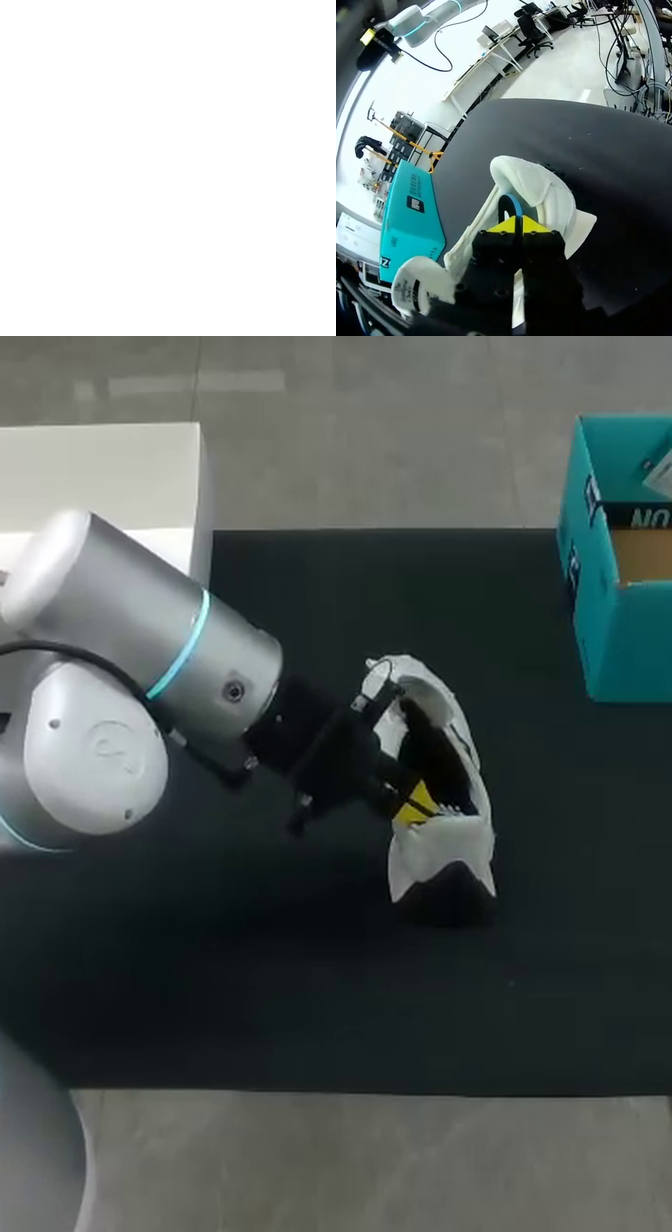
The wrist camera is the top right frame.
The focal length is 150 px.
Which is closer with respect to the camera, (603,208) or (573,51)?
(603,208)

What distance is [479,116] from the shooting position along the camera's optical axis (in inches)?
20.08

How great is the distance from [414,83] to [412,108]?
50.3 cm

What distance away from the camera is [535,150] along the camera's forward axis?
0.25 metres

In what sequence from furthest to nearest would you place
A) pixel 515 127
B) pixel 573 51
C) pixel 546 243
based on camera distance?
pixel 573 51 → pixel 515 127 → pixel 546 243

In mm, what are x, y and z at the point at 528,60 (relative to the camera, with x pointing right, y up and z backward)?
(476, 2286, -2500)

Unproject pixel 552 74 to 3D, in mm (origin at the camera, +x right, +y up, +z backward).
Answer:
(673, 1360, -1727)

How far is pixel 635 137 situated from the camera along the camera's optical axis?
132 mm

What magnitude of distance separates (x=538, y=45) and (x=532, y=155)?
3312mm

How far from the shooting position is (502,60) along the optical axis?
264.6 centimetres

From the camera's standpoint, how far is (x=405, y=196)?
1.158ft

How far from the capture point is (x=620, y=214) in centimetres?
11.6

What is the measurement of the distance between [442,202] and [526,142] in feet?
1.02

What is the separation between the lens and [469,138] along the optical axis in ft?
1.55

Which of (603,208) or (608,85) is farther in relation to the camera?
(608,85)

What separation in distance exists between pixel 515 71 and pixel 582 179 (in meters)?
3.24

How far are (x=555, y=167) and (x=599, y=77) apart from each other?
1653 millimetres

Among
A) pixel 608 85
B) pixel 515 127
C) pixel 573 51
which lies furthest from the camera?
pixel 573 51

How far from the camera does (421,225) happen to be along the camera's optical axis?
302 mm

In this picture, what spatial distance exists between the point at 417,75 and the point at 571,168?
3.12 meters

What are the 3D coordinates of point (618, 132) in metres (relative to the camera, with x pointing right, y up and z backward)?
(0.155, 0.048, -0.153)

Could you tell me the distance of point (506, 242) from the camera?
0.08 m
